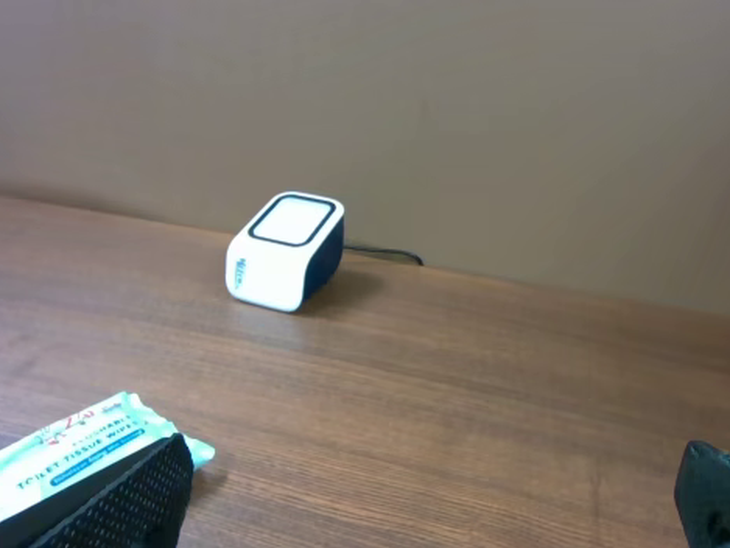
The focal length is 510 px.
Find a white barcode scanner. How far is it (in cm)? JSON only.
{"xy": [285, 249], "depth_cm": 49.5}
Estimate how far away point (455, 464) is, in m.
0.345
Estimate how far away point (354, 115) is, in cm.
59.2
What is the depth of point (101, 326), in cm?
45.4
